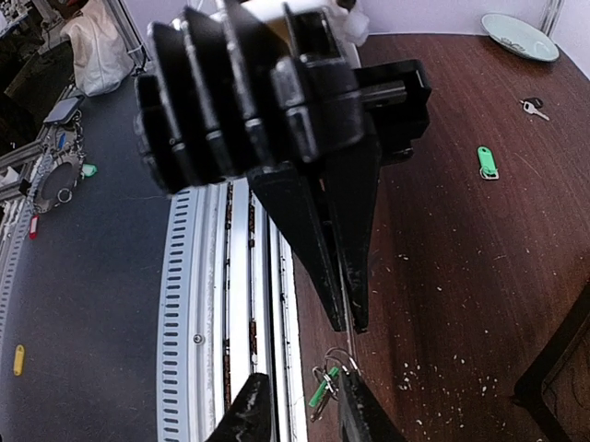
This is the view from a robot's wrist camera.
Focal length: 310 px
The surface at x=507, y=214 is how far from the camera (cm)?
33.5 centimeters

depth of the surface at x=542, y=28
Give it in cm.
53.8 centimeters

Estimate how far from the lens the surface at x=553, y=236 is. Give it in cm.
31.0 centimeters

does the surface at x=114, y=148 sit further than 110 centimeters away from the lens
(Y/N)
N

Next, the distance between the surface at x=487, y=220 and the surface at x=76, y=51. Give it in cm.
80.5 centimeters

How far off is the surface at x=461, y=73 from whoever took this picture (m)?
0.469 meters

